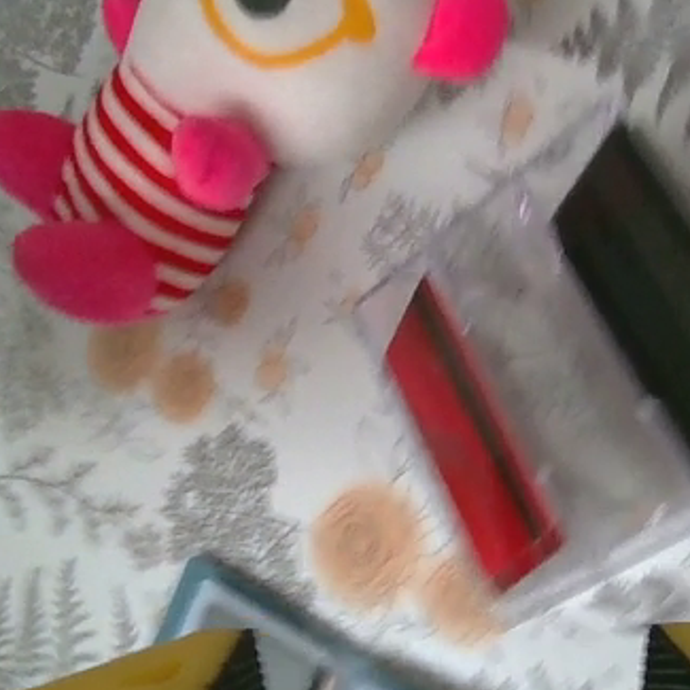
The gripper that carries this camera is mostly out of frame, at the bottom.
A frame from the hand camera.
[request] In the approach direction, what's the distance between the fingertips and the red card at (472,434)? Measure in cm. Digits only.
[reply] 14.4
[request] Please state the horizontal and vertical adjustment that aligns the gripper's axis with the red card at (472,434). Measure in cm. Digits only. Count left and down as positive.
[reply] [-0.8, 5.6]
